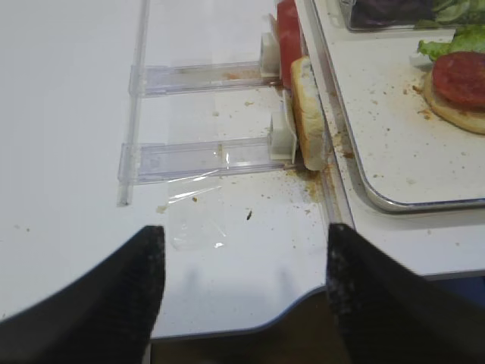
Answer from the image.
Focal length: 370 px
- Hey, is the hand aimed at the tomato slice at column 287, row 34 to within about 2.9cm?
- no
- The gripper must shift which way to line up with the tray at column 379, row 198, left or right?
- For the tray at column 379, row 198, it's right.
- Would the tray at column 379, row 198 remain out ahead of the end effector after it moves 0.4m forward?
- no
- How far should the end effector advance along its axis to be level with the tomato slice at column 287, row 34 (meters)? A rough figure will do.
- About 0.24m along the axis.
